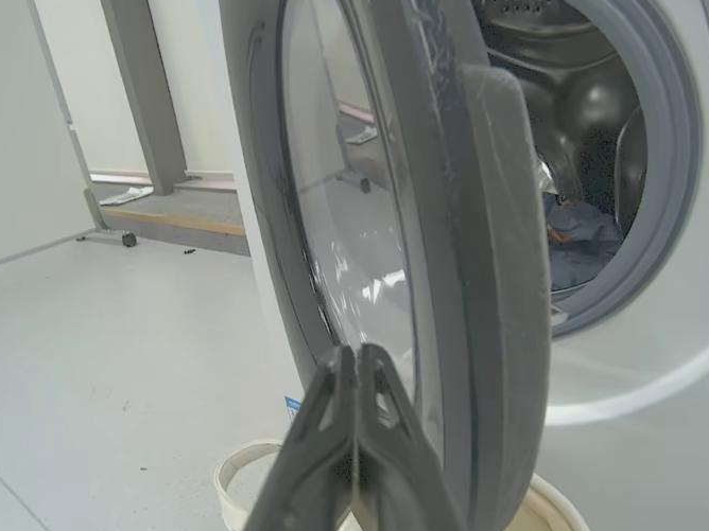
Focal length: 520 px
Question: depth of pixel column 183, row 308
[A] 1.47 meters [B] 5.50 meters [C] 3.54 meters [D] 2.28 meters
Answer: [A] 1.47 meters

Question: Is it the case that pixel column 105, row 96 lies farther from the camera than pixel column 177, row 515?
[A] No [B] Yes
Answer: [B] Yes

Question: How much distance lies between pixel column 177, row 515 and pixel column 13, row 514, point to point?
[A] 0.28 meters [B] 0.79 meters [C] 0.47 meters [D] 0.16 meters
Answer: [A] 0.28 meters

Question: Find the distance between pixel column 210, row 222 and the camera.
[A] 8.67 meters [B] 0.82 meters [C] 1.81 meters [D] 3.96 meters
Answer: [C] 1.81 meters

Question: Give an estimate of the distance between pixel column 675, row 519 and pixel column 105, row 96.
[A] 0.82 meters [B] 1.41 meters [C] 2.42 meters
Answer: [C] 2.42 meters

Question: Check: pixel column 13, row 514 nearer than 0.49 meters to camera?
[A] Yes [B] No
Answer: [B] No

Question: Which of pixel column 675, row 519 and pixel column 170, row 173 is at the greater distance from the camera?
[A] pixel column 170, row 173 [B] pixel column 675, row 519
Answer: [A] pixel column 170, row 173

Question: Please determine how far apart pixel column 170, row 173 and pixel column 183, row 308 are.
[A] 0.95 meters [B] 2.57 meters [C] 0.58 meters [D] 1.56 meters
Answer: [A] 0.95 meters

